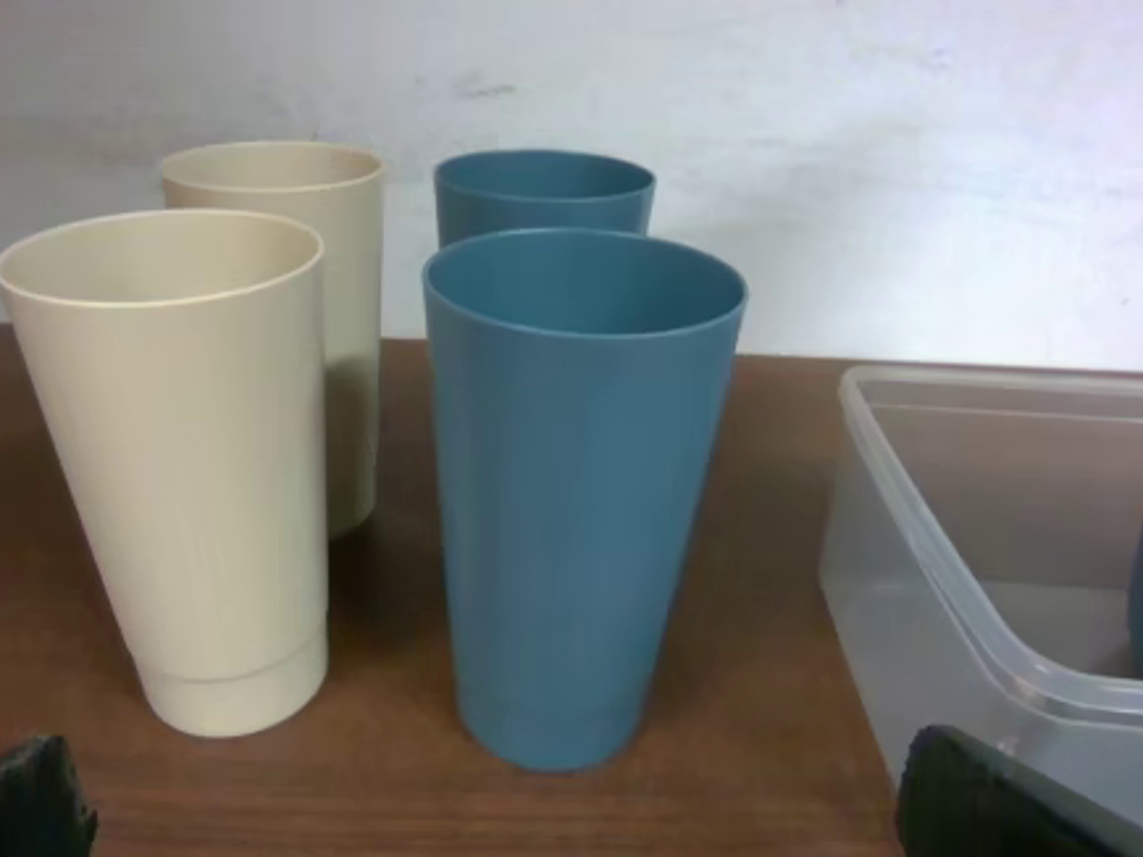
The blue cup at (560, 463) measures 3in across.
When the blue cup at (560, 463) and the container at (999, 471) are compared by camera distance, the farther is the container.
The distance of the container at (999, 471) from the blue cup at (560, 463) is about 10in.
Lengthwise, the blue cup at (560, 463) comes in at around 7in.
